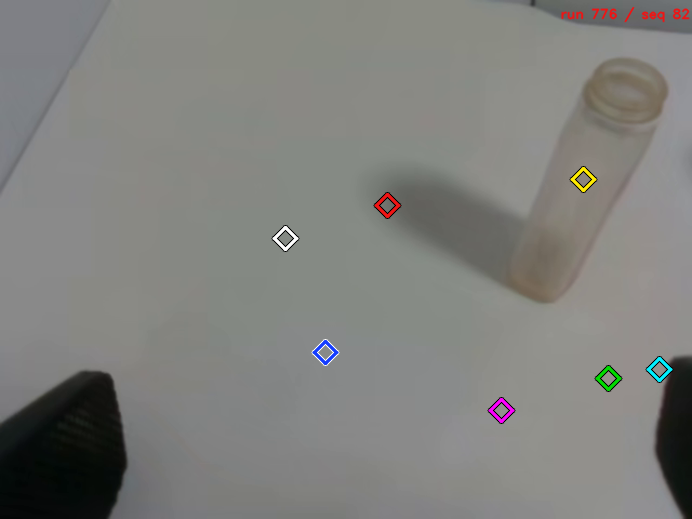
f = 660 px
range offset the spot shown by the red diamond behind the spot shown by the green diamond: 8 centimeters.
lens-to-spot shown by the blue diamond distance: 35 centimeters.
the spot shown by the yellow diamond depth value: 32 centimeters.
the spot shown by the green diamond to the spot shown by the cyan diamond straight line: 3 centimeters.
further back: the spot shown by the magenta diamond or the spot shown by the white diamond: The spot shown by the white diamond.
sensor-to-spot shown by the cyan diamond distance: 35 centimeters.
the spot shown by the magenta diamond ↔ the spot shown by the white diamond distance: 16 centimeters.
